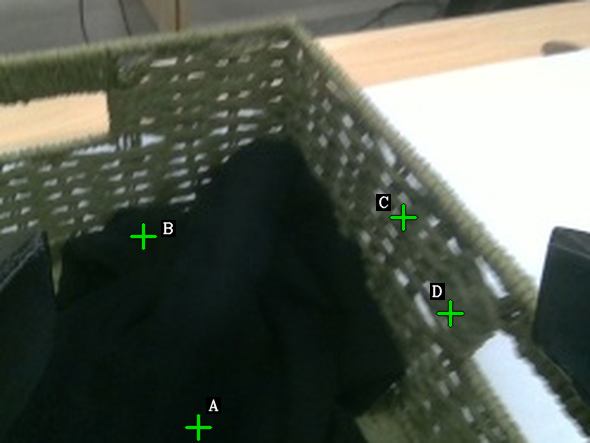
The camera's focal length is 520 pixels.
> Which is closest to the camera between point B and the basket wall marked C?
The basket wall marked C
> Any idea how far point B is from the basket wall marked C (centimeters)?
13 cm
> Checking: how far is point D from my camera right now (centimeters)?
18 cm
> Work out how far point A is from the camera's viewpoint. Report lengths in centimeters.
17 cm
